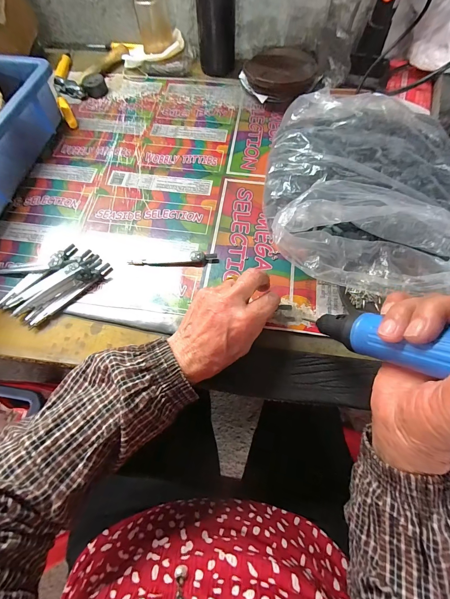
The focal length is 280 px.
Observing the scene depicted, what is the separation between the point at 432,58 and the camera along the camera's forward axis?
462mm

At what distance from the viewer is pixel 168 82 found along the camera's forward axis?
509mm

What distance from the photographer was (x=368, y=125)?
37.1 cm

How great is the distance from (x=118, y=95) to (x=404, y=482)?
659mm

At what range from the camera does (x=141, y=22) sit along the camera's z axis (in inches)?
18.82

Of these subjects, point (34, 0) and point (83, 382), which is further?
point (34, 0)

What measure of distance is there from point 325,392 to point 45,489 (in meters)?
0.256

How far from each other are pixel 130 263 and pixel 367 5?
577 mm

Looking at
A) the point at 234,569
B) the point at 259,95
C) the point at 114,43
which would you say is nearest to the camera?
the point at 234,569

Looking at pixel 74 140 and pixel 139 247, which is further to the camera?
pixel 74 140

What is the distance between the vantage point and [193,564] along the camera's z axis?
0.244m

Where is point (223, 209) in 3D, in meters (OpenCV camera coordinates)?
(-0.002, -0.126, 0.388)

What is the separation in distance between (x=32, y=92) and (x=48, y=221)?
0.588 feet

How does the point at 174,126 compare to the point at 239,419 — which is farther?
the point at 239,419

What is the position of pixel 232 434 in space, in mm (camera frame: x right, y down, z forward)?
(24, 425, 865)

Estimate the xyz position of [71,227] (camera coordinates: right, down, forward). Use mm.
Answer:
(-209, -97, 375)

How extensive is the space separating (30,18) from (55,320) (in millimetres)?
570

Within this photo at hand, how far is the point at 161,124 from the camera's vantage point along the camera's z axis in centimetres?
46.3

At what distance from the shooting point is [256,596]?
0.680 feet

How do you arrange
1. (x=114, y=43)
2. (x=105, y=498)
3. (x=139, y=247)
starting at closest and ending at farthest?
1. (x=139, y=247)
2. (x=105, y=498)
3. (x=114, y=43)

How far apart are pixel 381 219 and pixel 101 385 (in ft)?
1.202

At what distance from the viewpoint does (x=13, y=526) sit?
202 millimetres

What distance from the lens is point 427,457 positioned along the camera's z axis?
0.170m
